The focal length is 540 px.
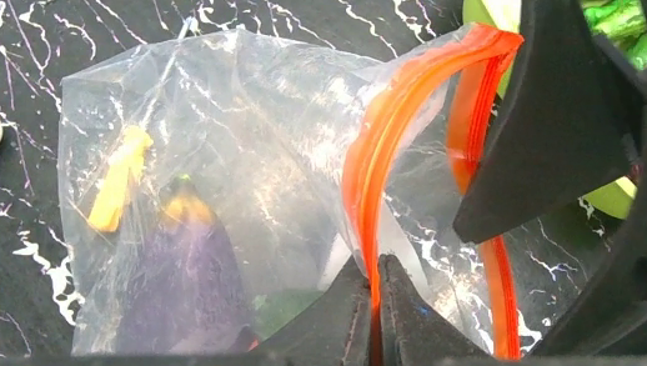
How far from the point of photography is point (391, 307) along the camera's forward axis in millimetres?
100

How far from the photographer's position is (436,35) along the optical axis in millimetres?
435

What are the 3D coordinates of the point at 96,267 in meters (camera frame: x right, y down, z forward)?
(-0.140, 0.053, 0.351)

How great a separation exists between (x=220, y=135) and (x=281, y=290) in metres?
0.11

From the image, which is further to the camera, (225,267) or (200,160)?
(200,160)

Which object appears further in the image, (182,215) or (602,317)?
(182,215)

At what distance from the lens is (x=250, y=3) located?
0.42 meters

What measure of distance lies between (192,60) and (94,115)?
7.4 cm

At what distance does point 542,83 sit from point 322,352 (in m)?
0.14

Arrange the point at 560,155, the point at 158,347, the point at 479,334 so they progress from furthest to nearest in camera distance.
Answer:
the point at 479,334 > the point at 158,347 > the point at 560,155

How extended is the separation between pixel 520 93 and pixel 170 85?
0.27m

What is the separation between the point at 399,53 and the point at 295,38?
8.1 centimetres

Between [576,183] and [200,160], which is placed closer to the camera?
[576,183]

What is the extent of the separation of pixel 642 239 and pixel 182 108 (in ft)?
1.07

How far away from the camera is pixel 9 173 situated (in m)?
0.36

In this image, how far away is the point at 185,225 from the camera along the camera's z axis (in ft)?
1.17

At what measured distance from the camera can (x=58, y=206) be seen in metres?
0.36

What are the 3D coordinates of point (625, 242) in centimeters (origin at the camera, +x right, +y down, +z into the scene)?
(6.3, 1.2, 10.6)

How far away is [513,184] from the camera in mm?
204

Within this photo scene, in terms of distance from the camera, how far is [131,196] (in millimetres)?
360

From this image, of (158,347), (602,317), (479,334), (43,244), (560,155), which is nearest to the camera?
(602,317)

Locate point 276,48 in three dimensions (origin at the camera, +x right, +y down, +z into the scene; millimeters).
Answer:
(-33, -99, 406)

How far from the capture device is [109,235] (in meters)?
0.35
